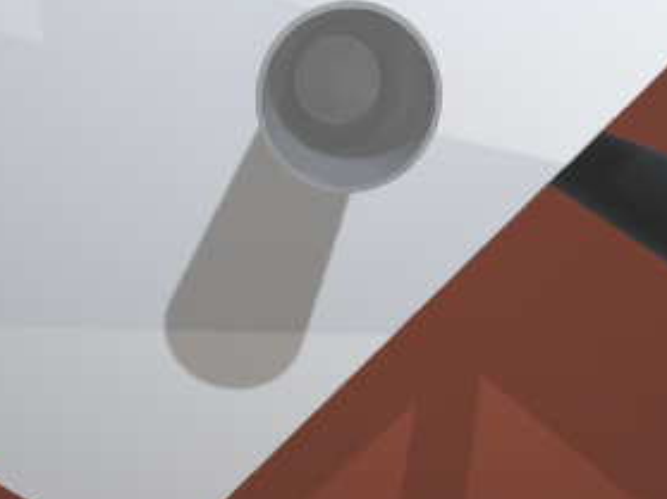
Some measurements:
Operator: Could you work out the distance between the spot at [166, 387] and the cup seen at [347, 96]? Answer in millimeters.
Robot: Around 249 millimeters.
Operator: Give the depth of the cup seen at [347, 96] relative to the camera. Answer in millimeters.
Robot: Around 402 millimeters.
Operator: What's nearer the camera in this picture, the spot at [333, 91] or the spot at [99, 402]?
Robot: The spot at [333, 91].
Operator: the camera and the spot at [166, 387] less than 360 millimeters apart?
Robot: No.
